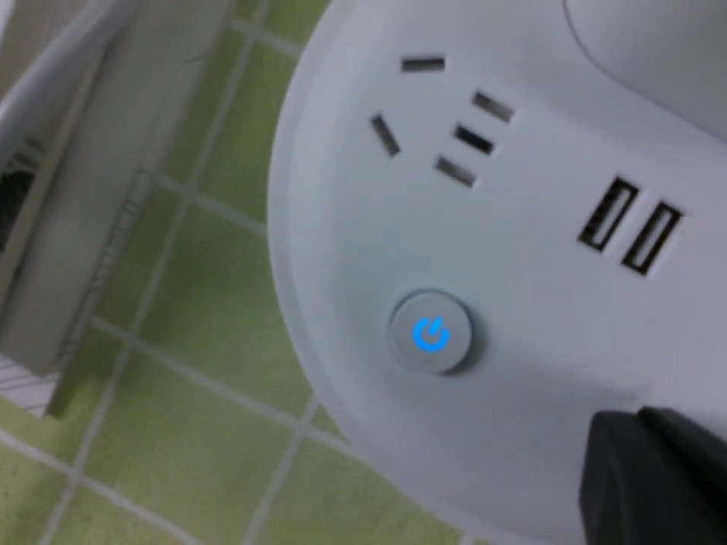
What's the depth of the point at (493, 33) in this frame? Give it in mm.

122 mm.

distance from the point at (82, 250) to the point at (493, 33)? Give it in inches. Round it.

4 in.

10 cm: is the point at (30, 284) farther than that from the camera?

Yes.

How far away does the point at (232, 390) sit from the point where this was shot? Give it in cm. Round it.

17 cm.

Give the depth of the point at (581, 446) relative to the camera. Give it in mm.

130 mm.

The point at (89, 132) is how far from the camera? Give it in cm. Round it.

16 cm.

